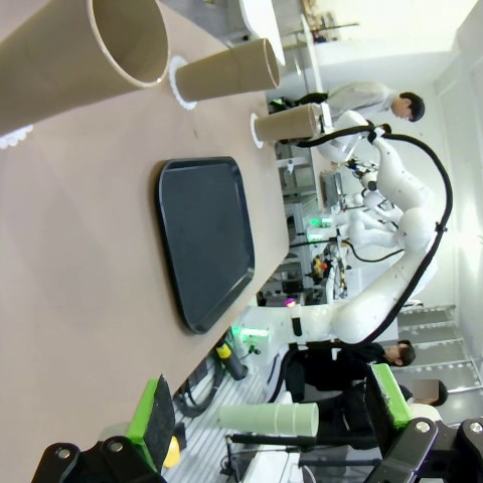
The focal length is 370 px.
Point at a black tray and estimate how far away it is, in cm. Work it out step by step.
Location: (204, 223)
Opposite edges: (193, 159), (221, 315)
Size in pixels = sqrt((221 - 193)^2 + (315 - 159)^2) = 158 px
Physical size: about 26.3 cm
Distance from the camera = focal length * physical size / size in pixels = 370 * 26.3 / 158 = 61.6 cm
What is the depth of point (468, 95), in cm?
316.5
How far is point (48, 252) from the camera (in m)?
0.30
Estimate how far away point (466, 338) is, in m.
4.25
